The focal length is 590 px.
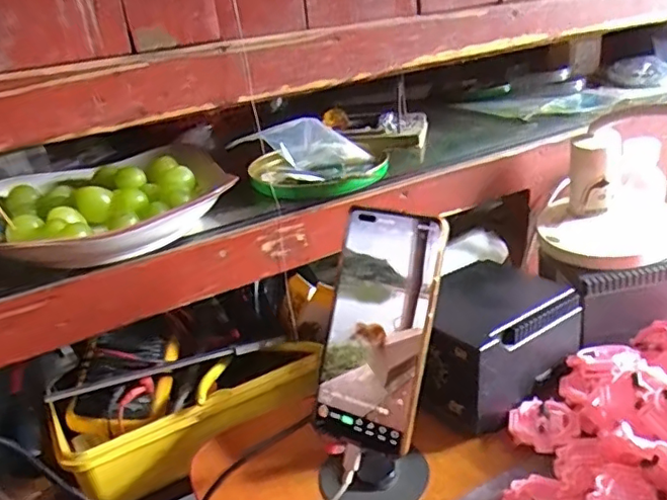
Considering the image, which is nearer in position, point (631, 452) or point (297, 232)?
point (631, 452)

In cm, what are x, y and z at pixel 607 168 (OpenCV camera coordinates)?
(27.0, -8.0, 57.5)

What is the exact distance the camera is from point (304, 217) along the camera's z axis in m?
0.501

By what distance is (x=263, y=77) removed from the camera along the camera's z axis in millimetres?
465

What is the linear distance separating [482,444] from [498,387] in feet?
0.163

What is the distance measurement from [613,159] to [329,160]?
0.927 feet

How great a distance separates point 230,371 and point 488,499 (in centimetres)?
28.2

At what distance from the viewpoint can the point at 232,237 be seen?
47.2 centimetres

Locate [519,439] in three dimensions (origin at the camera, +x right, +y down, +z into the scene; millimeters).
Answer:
(147, 150, 463)

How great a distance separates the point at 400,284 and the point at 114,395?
0.301m

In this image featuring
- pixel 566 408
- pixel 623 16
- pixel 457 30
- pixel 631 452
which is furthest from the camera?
pixel 623 16

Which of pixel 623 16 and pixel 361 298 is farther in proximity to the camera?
pixel 623 16

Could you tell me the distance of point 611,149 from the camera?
573 mm

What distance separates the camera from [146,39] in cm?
42.5

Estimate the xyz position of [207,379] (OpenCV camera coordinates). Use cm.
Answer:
(-12.2, 12.5, 57.6)

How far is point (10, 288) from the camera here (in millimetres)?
410

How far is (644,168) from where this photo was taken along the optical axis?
0.636 m

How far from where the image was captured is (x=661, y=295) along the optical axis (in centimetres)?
53.6

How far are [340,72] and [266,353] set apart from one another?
0.929ft

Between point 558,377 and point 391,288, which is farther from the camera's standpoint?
point 558,377

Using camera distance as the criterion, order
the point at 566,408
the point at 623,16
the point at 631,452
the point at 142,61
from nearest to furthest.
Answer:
the point at 631,452, the point at 142,61, the point at 566,408, the point at 623,16

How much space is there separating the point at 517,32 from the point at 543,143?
0.378 feet

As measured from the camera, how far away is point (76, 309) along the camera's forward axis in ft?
1.405
